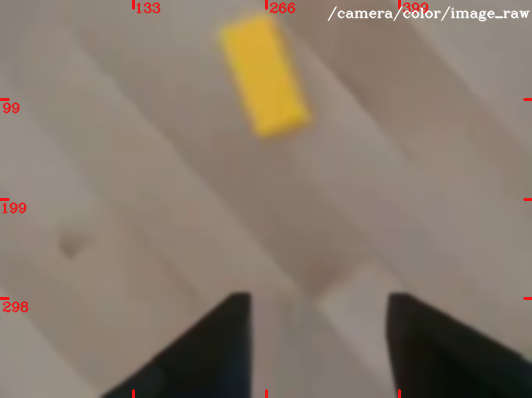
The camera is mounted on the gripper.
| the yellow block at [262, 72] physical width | 3.2 centimeters |
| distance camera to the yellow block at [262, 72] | 26.6 centimeters |
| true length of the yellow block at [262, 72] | 6.5 centimeters |
